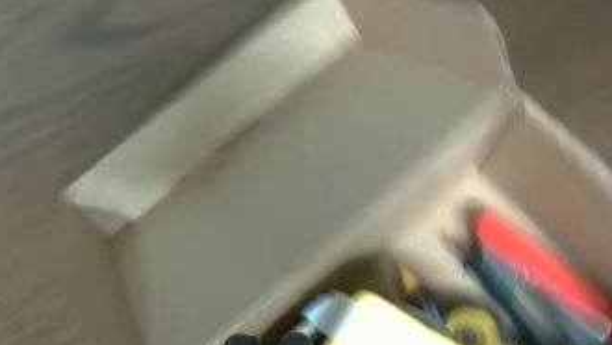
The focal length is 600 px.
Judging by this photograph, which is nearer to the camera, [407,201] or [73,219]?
[407,201]

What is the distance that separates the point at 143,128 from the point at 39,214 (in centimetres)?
8.4

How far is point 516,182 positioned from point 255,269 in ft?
0.494

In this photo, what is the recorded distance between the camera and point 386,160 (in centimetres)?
26.7

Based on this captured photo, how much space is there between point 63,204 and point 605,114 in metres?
0.329

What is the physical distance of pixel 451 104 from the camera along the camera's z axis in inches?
10.83

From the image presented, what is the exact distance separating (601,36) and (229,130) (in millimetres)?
234

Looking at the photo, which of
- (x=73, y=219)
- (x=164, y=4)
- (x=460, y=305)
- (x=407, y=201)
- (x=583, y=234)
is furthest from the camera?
(x=164, y=4)

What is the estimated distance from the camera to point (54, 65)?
0.394 meters

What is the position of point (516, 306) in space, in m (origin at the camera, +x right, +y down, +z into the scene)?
(0.106, 0.068, 0.313)

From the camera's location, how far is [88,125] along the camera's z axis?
1.247ft

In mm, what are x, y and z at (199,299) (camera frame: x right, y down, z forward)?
(-47, 55, 262)

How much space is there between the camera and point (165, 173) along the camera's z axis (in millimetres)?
365

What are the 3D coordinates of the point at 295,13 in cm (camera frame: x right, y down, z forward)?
(-0.7, -9.8, 37.1)

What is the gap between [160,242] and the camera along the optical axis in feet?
1.056

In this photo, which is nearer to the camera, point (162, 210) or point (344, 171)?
point (344, 171)

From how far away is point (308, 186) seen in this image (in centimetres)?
28.3

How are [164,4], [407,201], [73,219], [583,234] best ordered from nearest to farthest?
1. [407,201]
2. [583,234]
3. [73,219]
4. [164,4]

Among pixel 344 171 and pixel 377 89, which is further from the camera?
pixel 377 89

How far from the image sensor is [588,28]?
1.240 feet

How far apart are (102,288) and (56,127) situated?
11.2 cm

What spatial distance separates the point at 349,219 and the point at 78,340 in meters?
0.189

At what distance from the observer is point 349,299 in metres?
0.253
